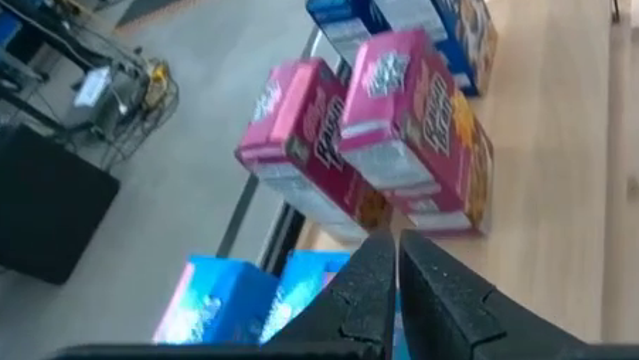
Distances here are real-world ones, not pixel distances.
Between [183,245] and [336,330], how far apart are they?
6.793 ft

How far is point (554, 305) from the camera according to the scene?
0.247 meters

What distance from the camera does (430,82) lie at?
9.69 inches

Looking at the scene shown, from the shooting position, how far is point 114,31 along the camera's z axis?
168.66 inches

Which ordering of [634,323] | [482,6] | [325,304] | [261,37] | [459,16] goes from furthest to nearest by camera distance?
[261,37] > [482,6] > [459,16] > [634,323] > [325,304]

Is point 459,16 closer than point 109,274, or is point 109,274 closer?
point 459,16

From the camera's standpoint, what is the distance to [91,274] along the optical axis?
2.313 m

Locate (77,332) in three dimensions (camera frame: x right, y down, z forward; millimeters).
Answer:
(-1063, 670, 2111)

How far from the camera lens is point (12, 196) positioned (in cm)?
219.5

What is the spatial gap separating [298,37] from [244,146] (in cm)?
229.4

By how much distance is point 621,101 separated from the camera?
331mm

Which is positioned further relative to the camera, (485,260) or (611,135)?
(611,135)

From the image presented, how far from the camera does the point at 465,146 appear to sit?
272 mm

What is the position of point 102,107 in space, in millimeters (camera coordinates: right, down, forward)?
(-1454, -494, 3187)

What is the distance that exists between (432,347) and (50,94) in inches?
178.95

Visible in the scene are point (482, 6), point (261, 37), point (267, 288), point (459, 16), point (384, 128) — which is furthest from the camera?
point (261, 37)

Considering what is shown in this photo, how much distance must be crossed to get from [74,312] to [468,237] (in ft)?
7.729

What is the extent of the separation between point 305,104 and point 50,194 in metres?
2.429

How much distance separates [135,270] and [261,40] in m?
1.406

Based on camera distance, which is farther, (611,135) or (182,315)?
(611,135)

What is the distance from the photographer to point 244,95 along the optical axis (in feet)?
7.972

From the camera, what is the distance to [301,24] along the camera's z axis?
2.503 m

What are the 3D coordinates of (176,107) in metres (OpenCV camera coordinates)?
(-0.846, -0.436, 2.792)
